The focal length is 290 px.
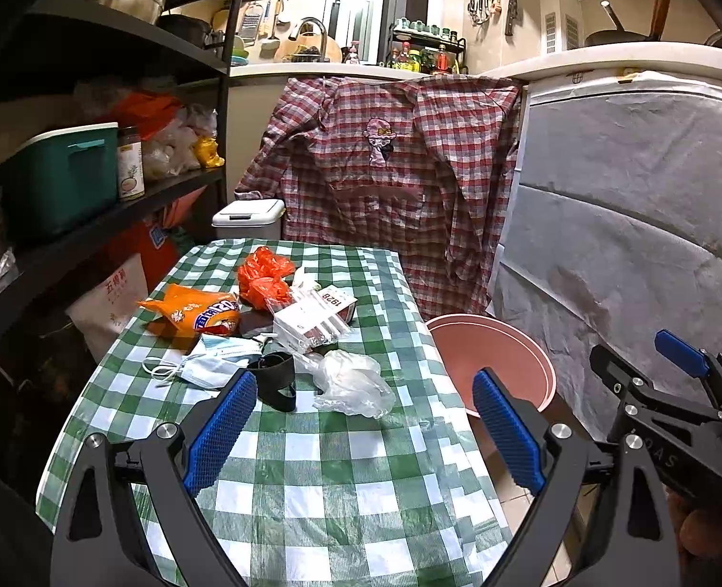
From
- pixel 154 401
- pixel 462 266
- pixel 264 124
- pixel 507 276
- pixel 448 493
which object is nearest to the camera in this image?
pixel 448 493

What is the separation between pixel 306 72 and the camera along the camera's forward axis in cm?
75.6

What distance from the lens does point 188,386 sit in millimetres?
283

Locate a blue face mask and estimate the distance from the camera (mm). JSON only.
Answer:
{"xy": [209, 363], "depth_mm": 282}

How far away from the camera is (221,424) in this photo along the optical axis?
81 millimetres

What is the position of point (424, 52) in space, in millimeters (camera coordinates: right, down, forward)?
(321, -1242, 1097)

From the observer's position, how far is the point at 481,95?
1.878ft

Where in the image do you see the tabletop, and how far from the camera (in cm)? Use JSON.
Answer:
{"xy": [327, 479], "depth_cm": 21.6}

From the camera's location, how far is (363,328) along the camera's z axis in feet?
1.369

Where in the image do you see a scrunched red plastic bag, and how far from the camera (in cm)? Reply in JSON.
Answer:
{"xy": [263, 277], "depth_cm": 42.8}

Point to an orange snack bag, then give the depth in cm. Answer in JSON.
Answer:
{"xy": [199, 315], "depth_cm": 30.3}

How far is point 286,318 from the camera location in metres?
0.342

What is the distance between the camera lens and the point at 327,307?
37.7 centimetres

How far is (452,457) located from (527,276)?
1.461 ft

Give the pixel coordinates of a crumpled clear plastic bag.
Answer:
(354, 384)

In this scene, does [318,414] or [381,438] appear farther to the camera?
[318,414]

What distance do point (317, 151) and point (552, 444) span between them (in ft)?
3.104

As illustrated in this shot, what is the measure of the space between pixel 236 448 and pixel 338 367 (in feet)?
0.428

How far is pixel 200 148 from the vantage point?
2.576ft

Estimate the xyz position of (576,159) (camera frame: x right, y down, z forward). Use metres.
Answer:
(0.386, -0.239, 0.377)

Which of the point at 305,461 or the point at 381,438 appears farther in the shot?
the point at 381,438

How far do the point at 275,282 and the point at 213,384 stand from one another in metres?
0.181
